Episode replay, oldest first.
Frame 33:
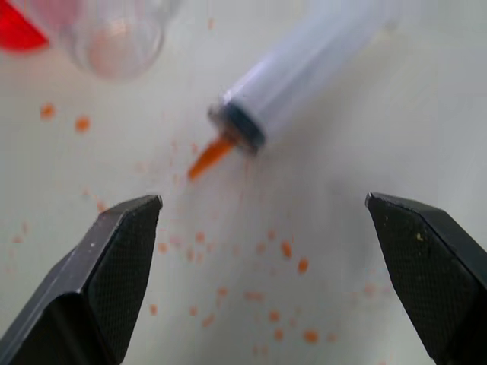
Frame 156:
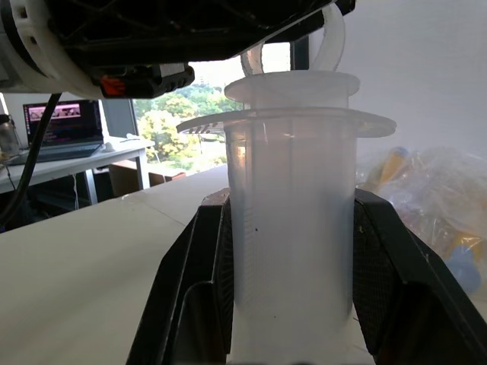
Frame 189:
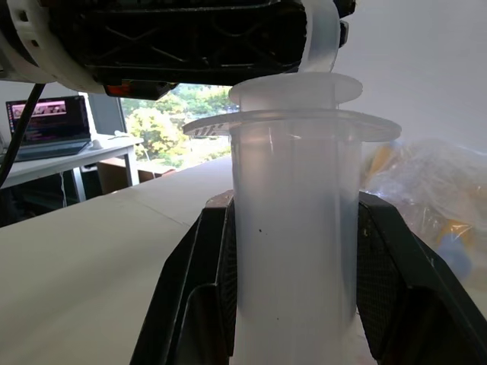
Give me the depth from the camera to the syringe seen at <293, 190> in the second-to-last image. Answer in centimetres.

7.2 cm

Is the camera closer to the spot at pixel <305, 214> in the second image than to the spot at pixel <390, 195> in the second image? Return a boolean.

true

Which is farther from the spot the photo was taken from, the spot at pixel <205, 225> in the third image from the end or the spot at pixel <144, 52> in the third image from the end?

the spot at pixel <144, 52> in the third image from the end

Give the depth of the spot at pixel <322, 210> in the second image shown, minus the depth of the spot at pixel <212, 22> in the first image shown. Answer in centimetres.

-12.5 cm

